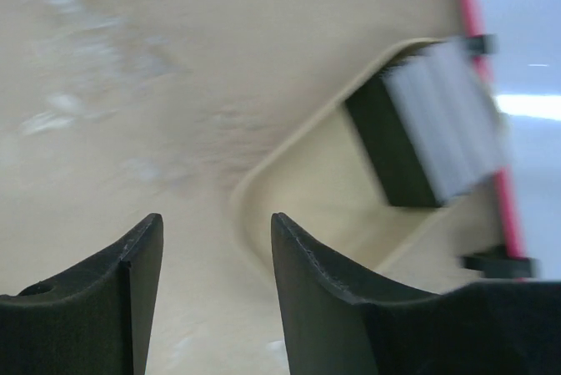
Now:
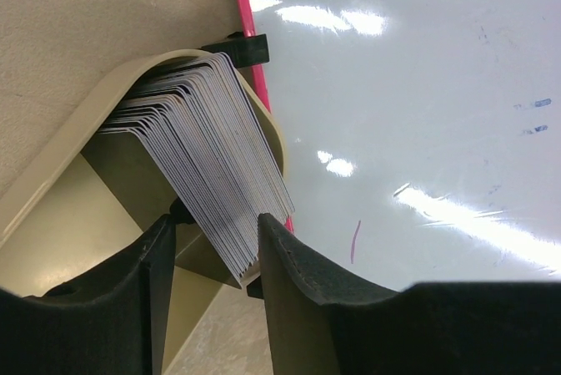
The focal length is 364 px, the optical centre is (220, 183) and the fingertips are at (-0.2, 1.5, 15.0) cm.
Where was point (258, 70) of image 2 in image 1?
[484, 59]
